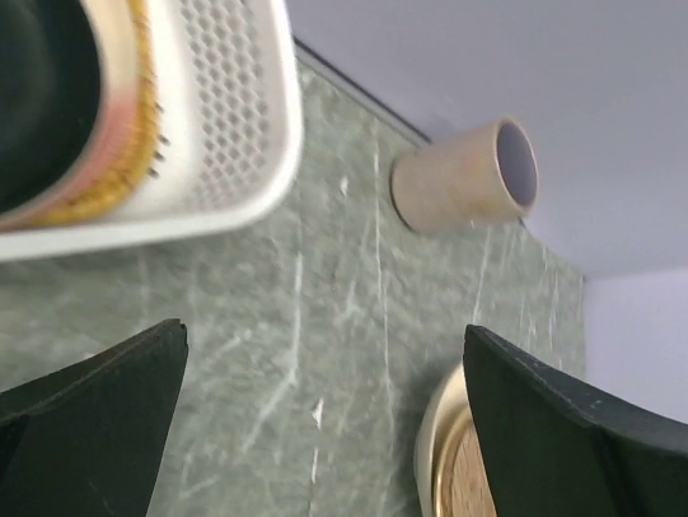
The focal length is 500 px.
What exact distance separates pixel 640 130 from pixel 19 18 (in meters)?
0.516

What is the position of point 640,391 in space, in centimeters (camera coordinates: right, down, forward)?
(48.0, 21.5, 79.2)

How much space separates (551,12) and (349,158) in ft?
0.643

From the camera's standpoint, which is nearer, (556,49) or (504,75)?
(556,49)

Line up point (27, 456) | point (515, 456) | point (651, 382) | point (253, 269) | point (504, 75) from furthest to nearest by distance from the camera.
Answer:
point (651, 382)
point (504, 75)
point (253, 269)
point (515, 456)
point (27, 456)

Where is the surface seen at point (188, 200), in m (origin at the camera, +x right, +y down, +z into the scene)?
(-0.097, -0.036, 0.312)

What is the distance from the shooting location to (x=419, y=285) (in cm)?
51.0

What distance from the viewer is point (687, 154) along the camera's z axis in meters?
0.519

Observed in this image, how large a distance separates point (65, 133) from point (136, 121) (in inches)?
2.28

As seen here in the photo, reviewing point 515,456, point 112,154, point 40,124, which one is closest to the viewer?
point 515,456

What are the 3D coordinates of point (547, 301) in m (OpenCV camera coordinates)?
(0.306, 0.064, 0.744)

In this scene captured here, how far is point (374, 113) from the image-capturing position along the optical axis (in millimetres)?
497

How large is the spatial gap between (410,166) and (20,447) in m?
0.443

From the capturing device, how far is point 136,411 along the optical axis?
11.2 cm

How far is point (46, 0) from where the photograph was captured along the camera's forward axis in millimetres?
216

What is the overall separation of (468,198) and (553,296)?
1.311ft

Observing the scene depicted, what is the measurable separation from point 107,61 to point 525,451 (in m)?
0.238

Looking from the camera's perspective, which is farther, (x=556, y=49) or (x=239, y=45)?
(x=556, y=49)

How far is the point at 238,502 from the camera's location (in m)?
0.325

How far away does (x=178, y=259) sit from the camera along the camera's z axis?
1.056ft

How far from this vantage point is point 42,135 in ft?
0.679

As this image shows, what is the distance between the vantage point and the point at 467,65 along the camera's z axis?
1.447ft

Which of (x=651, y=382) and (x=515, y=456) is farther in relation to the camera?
(x=651, y=382)
